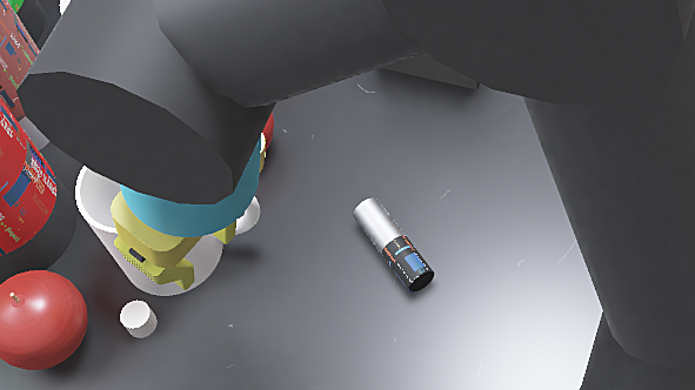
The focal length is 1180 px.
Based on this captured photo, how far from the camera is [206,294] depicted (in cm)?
81.7

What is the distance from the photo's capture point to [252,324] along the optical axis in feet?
2.62

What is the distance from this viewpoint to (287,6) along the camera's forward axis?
1.225 ft

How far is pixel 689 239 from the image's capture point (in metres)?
0.43

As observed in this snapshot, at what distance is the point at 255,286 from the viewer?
2.671ft

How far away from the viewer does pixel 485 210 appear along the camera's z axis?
32.07 inches

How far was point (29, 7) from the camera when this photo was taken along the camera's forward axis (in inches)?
36.70

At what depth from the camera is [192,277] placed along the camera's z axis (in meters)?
0.69

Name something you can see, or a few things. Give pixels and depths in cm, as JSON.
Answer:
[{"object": "battery", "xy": [393, 244], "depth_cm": 78.9}, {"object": "cap", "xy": [138, 318], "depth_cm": 79.7}]
